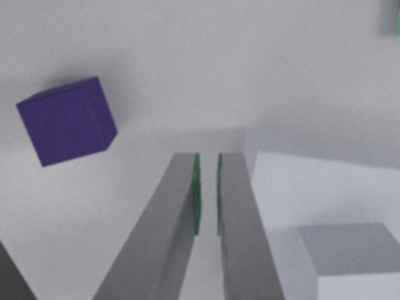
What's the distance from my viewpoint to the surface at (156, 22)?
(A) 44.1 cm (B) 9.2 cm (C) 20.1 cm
C

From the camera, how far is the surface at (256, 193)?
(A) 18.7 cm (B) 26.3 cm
A

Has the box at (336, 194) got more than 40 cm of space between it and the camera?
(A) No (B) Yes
A

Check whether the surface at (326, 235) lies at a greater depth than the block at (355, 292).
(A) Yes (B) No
A

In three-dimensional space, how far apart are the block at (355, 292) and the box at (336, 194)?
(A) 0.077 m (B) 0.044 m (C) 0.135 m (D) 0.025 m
B

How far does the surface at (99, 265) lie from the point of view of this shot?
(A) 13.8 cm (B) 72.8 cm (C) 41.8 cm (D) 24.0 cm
D

